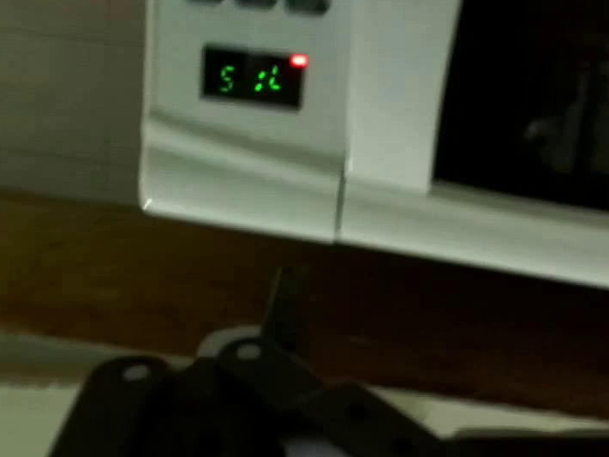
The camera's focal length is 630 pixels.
Camera-to-spot at pixel <345, 391> range (m)? Leave out the unit.
Answer: 0.10
Check whether the spot at pixel <66, 162> lies at a greater depth than the spot at pixel <254, 357>. Reply YES or NO.
Answer: YES
What depth does the camera see the spot at pixel <178, 329> at (m)? Leave out the unit.
Answer: 0.32
If you stretched a string from the spot at pixel <480, 364> straight to the spot at pixel <254, 357>, how long would it be (m)? Leave out the unit.
Answer: 0.23
Quick one: depth of the spot at pixel <239, 102> (m)? Leave out the unit.
Answer: 0.23
